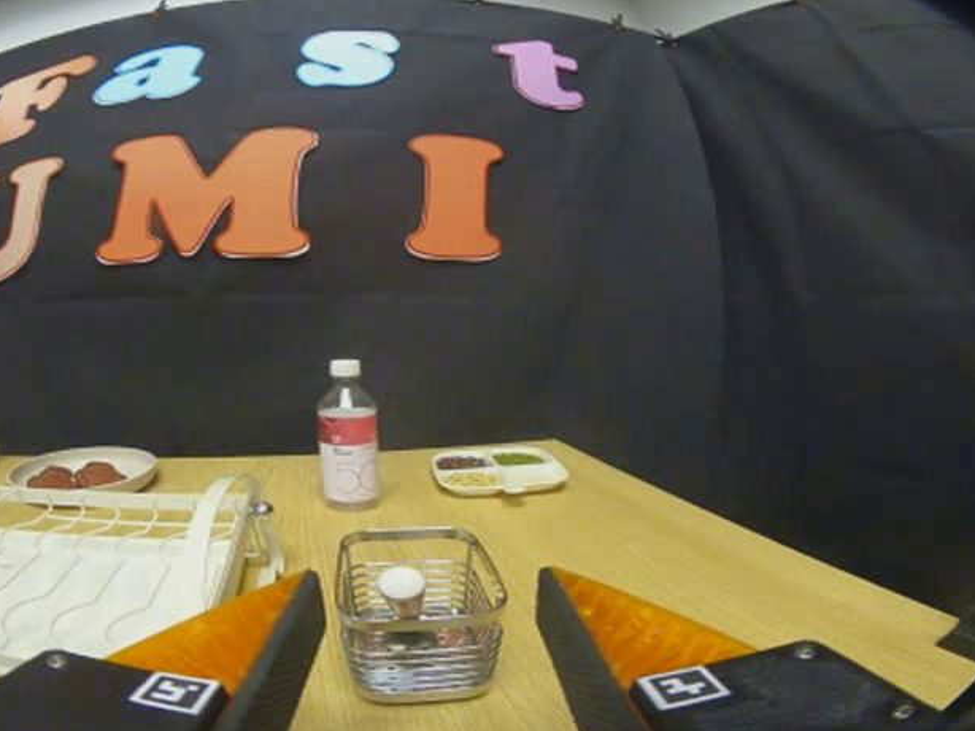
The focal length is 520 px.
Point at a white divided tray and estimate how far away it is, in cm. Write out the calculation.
Position in the image: (500, 469)
Endpoints: (432, 471), (567, 471)
Span in pixels = 567 − 432 = 135 px
Actual span ≈ 16.4 cm
Depth = focal length × actual span ÷ span in pixels = 520 × 16.4 ÷ 135 = 63.2 cm
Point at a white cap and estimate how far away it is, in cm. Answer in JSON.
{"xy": [346, 371], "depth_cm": 50.0}
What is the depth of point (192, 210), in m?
0.684
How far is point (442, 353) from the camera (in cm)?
77.9
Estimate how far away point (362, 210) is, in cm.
72.8
